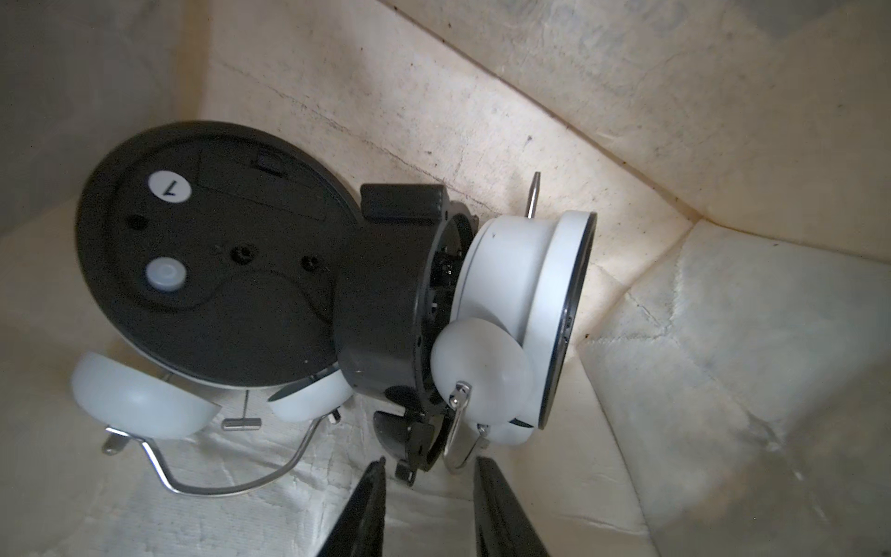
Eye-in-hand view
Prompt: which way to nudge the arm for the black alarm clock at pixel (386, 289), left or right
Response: I'm going with left.

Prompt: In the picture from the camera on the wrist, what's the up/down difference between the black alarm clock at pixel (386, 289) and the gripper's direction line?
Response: 3.2 cm up relative to the gripper axis.

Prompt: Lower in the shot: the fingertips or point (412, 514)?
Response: Point (412, 514) is lower in the shot.

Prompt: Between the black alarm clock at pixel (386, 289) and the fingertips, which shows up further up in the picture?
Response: In the picture, the black alarm clock at pixel (386, 289) appears further up.

